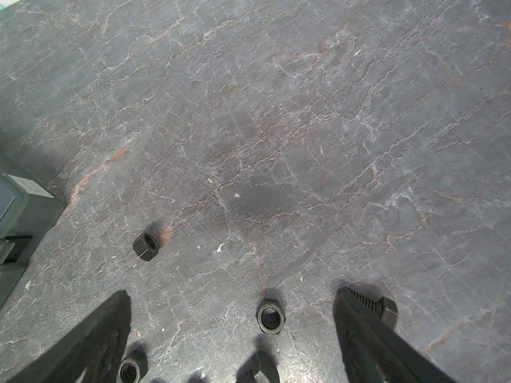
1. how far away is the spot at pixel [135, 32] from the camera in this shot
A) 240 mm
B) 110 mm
A
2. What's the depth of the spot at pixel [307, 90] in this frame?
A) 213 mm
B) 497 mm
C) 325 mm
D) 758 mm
A
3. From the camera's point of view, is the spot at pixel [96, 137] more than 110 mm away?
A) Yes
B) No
A
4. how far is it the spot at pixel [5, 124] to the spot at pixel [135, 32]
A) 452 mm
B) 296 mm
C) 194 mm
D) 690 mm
C
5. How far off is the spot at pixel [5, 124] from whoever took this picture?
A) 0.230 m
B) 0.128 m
A
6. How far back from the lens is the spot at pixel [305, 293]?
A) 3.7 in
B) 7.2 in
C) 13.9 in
B
